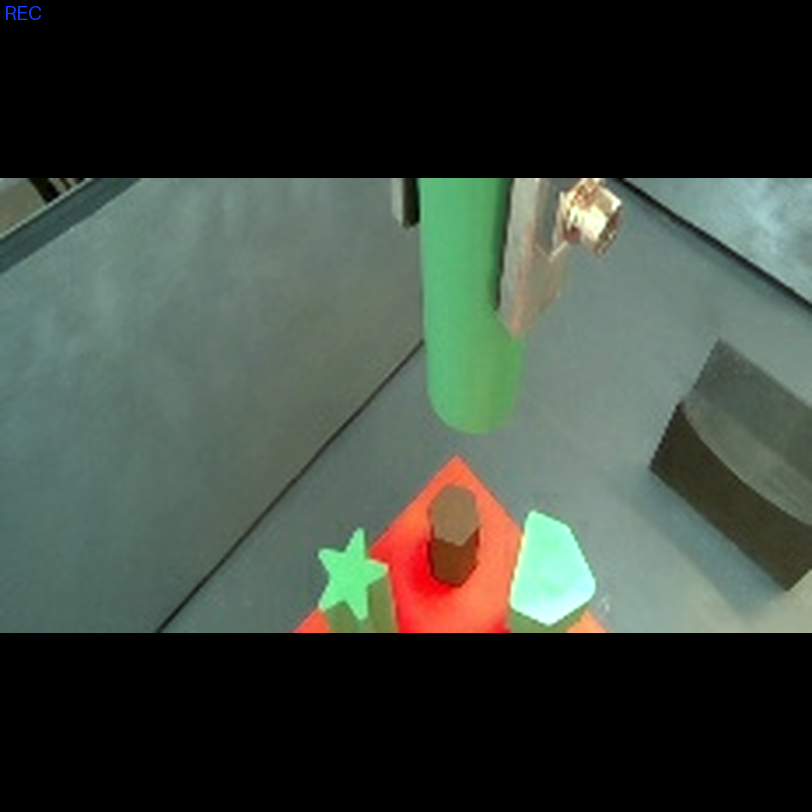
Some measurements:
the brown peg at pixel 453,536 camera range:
32.9 centimeters
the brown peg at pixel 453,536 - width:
2.7 centimeters
